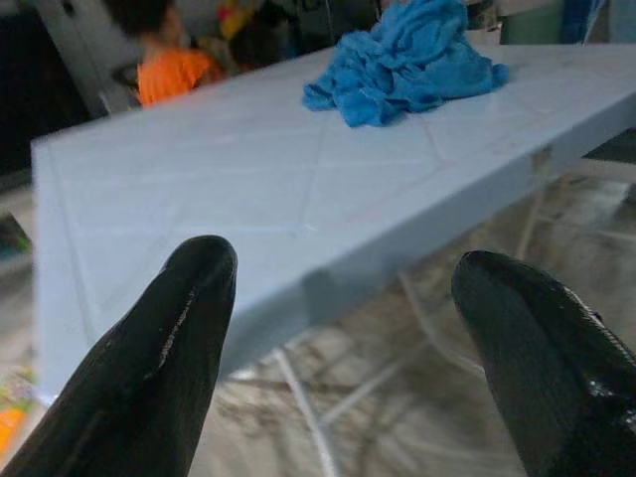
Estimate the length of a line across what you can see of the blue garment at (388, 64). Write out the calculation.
True span: about 21.7 cm
Endpoints: (303, 91), (467, 40)
Span in pixels = sqrt((467 - 303)^2 + (91 - 40)^2) = 172 px
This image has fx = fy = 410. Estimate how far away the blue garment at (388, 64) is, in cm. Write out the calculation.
Depth = focal length * true span / span in pixels = 410 * 21.7 / 172 = 51.7 cm
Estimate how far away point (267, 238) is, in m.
0.28
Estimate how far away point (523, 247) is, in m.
1.25
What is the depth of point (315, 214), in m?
0.30
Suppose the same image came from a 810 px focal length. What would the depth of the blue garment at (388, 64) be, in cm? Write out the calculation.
Depth = focal length * true span / span in pixels = 810 * 21.7 / 172 = 102.2 cm
